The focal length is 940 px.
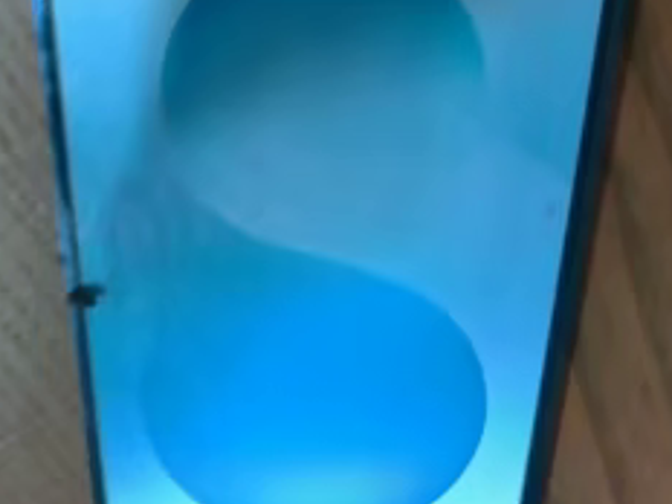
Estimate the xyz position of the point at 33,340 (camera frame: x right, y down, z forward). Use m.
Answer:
(-0.051, 0.015, 0.153)

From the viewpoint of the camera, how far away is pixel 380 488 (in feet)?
0.537

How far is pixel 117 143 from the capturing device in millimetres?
130

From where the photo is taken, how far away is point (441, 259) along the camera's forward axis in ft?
0.468

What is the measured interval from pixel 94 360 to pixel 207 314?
20 millimetres

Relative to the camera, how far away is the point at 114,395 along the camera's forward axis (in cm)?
15.1

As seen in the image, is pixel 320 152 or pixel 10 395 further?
pixel 10 395

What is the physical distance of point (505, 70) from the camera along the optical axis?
0.129m

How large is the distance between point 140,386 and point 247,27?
61 millimetres

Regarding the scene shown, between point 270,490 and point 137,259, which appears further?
point 270,490

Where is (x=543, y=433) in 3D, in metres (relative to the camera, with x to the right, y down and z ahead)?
(0.035, 0.031, 0.161)

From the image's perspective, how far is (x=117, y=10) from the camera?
122 mm

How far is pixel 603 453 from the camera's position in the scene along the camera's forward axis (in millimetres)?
173

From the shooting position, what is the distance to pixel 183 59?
0.126 meters

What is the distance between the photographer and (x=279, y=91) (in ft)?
0.421

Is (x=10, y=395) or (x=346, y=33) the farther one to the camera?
(x=10, y=395)

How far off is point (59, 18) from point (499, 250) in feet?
0.233

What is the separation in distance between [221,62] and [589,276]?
0.228 feet

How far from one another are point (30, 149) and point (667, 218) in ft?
0.324

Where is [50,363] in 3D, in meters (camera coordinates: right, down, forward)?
(-0.048, 0.019, 0.156)

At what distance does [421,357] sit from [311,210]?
0.105ft
